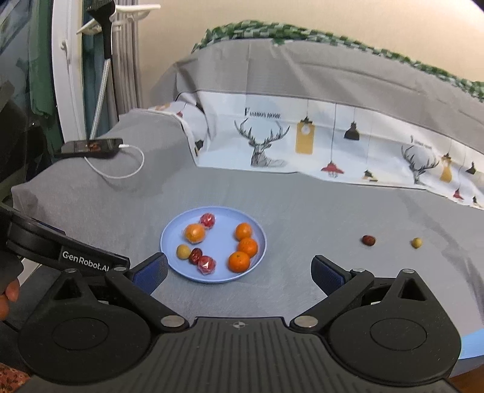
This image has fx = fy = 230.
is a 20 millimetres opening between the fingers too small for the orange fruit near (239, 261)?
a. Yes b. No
a
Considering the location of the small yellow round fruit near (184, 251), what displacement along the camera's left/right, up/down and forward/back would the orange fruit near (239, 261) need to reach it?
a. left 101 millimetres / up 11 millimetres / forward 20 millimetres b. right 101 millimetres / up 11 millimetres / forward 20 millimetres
a
